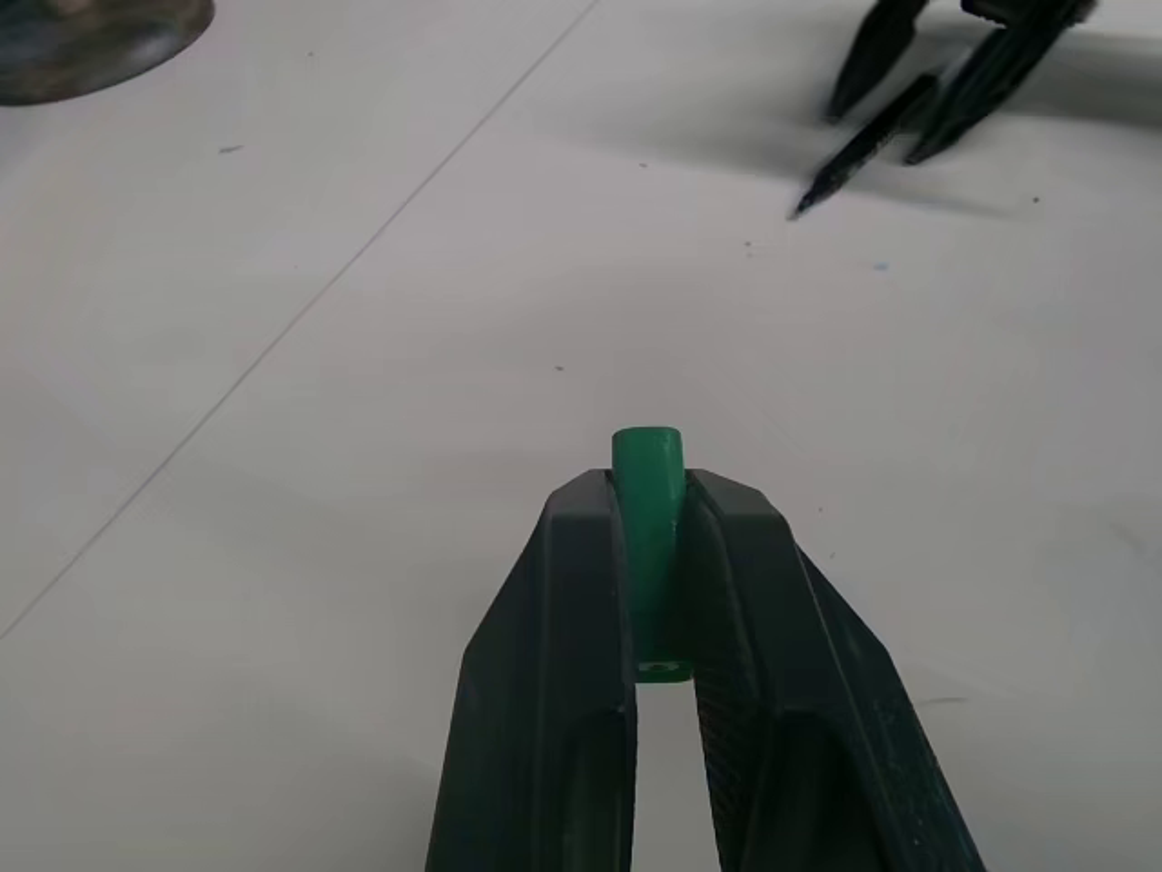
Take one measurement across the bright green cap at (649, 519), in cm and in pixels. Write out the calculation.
Real span ~ 3.2 cm
Edges: (648, 427), (653, 681)
Span in the image = sqrt((653 - 648)**2 + (681 - 427)**2) = 254 px
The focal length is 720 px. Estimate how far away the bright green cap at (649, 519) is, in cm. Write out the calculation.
Distance = focal length * real span / span in the image = 720 * 3.2 / 254 = 9.1 cm
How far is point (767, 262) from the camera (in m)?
0.259
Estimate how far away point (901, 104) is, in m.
0.285
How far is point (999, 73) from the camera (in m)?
0.255
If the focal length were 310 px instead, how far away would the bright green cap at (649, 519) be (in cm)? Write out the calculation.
Distance = focal length * real span / span in the image = 310 * 3.2 / 254 = 3.9 cm
